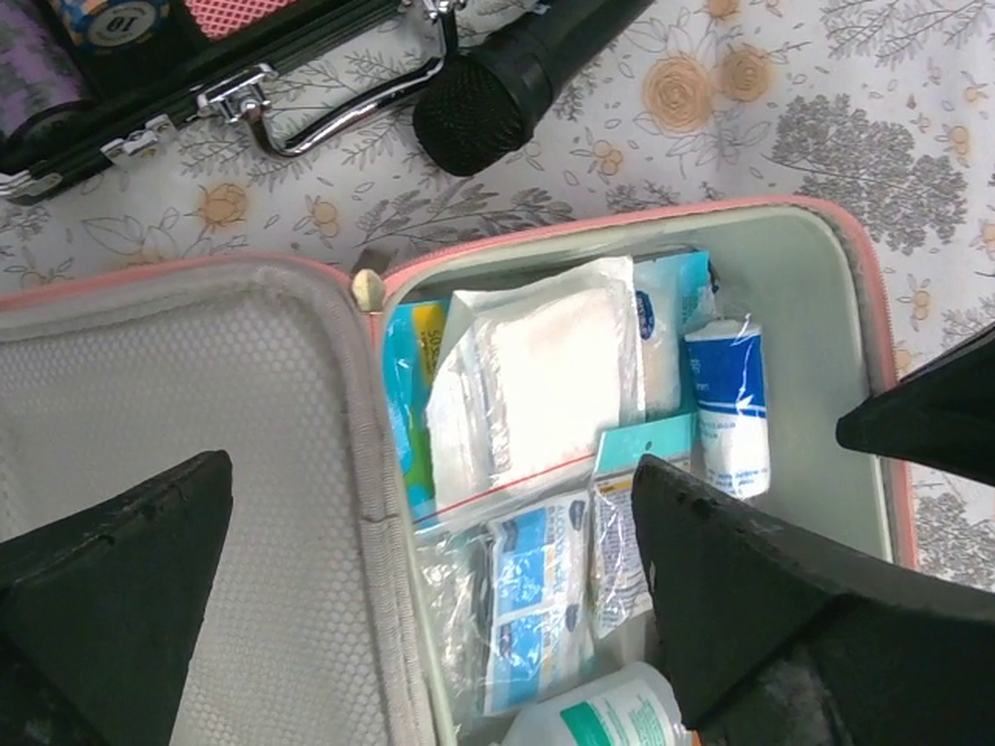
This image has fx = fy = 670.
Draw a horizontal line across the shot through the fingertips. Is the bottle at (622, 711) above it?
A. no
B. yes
A

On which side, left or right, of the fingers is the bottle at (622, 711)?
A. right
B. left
A

